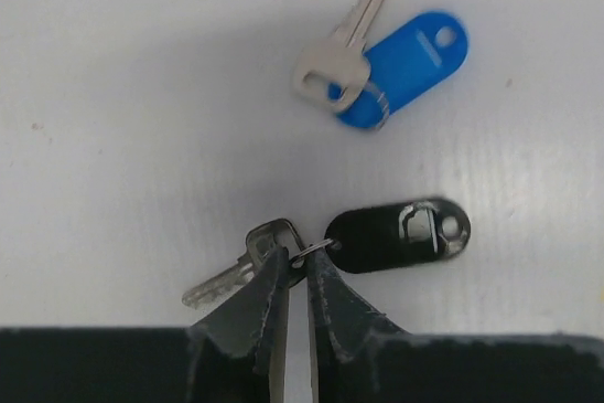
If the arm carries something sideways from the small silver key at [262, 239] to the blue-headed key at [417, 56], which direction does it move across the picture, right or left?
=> Right.
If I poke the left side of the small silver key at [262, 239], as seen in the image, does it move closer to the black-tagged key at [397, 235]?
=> Yes.
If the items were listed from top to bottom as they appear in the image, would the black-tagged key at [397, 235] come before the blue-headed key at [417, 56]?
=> No.
